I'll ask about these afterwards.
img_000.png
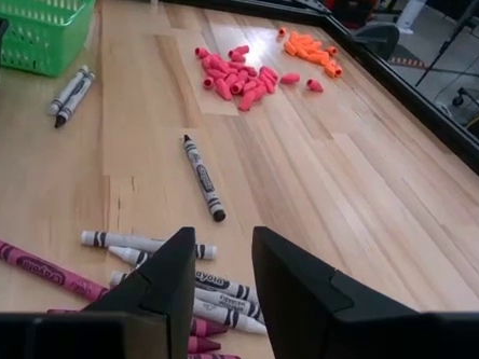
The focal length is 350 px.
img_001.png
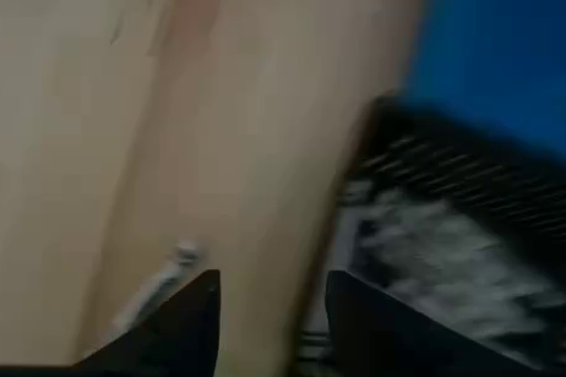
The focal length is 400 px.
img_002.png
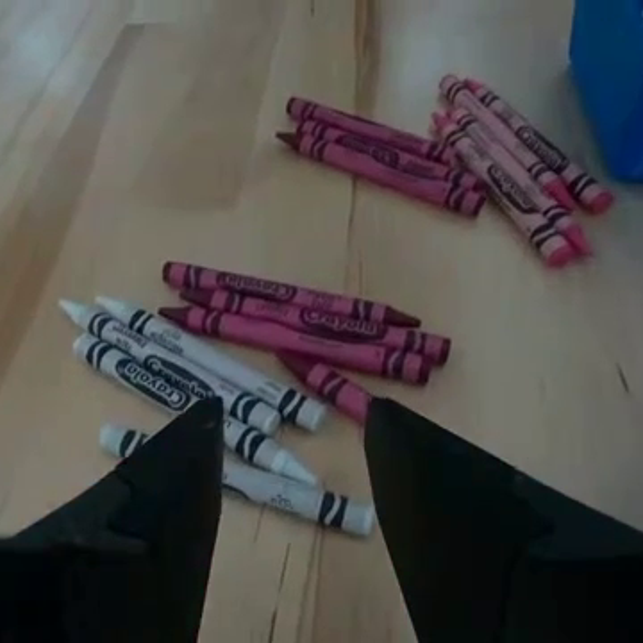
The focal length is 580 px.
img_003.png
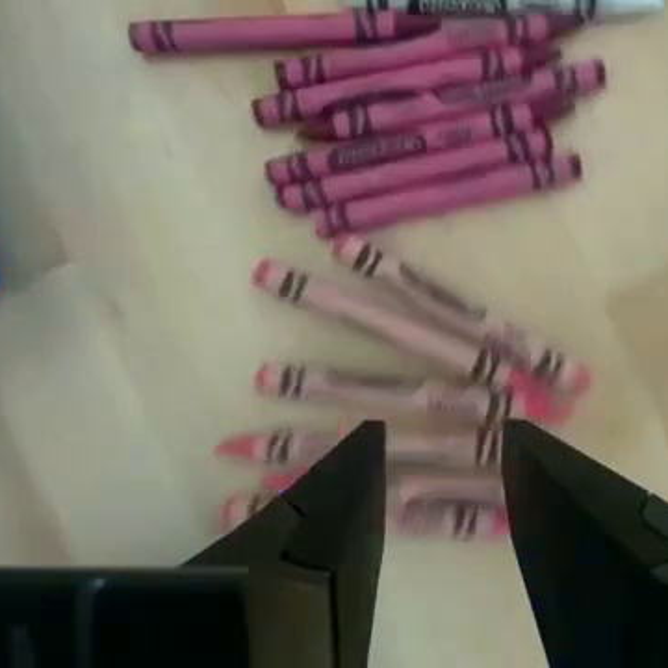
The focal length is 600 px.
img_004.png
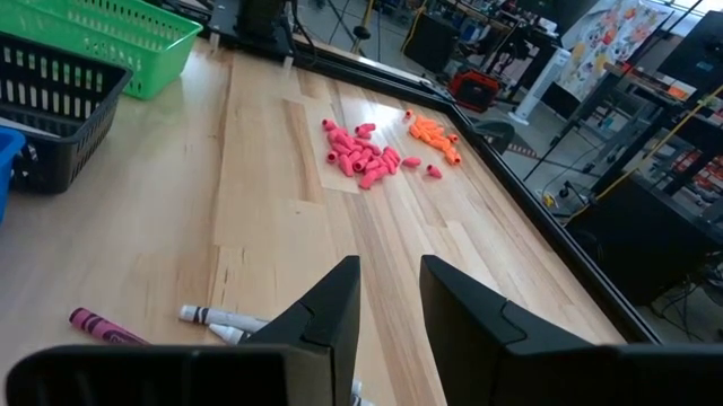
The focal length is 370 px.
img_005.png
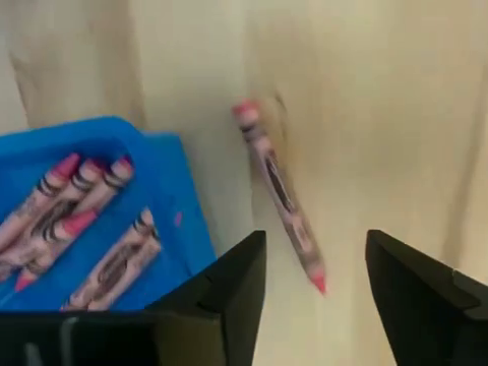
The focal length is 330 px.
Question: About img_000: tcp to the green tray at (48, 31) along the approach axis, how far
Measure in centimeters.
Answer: Close to 22 centimeters.

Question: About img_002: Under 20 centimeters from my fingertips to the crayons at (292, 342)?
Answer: Yes.

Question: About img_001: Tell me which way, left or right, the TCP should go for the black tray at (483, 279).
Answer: Right, no doubt.

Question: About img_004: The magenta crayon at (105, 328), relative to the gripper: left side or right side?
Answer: The answer is left.

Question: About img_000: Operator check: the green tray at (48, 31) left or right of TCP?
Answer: From what I can see, left.

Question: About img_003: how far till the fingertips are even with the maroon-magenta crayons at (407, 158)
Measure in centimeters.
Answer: Close to 9 centimeters.

